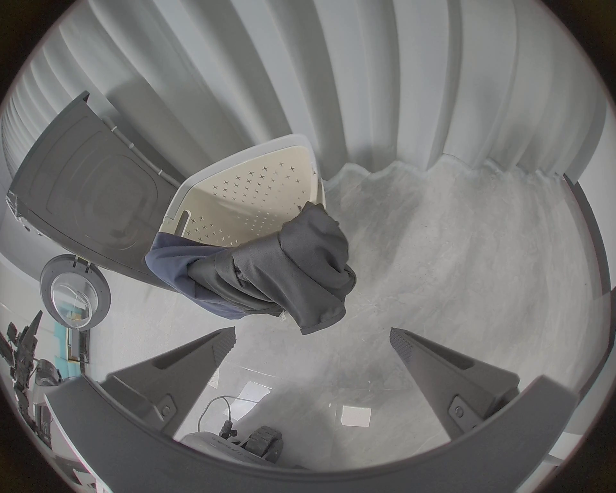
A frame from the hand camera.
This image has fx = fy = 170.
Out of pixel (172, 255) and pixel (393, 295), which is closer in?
pixel (172, 255)
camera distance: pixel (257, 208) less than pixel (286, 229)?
no
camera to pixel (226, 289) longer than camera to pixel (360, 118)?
no
